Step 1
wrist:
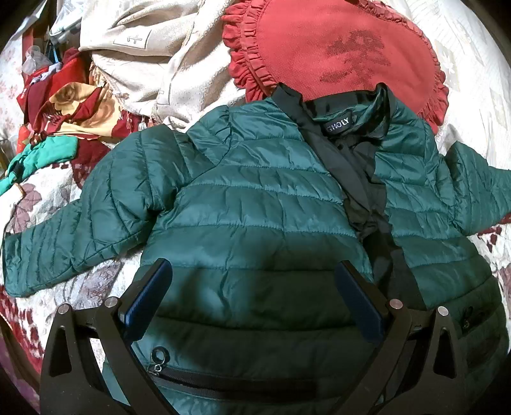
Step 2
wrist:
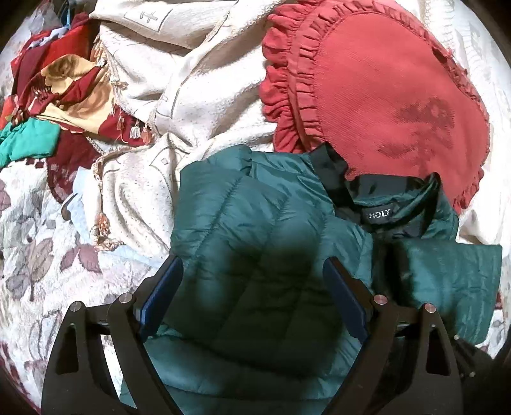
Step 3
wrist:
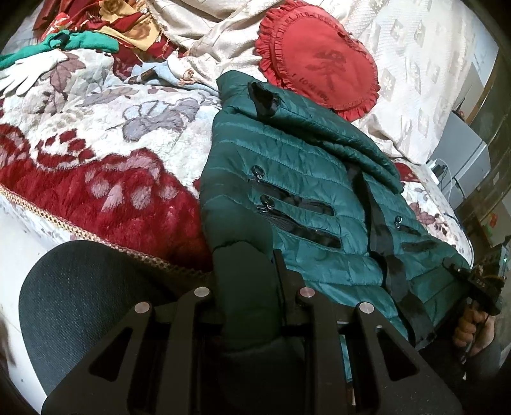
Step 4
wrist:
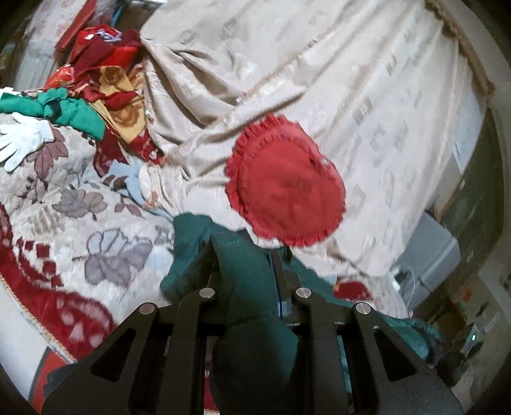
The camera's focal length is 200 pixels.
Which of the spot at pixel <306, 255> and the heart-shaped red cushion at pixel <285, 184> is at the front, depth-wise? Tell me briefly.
I'd say the heart-shaped red cushion at pixel <285, 184>.
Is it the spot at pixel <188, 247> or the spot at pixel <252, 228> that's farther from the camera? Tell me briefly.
I think the spot at pixel <252, 228>.
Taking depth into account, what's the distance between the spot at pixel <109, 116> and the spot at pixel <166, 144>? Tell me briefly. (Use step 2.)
My estimate is 204mm.
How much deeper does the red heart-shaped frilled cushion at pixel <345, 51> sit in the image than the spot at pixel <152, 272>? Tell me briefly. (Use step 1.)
by 103mm
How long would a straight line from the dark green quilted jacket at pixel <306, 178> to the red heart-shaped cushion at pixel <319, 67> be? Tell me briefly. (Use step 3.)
Close to 452mm.
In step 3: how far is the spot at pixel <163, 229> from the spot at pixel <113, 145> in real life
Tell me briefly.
approx 129mm
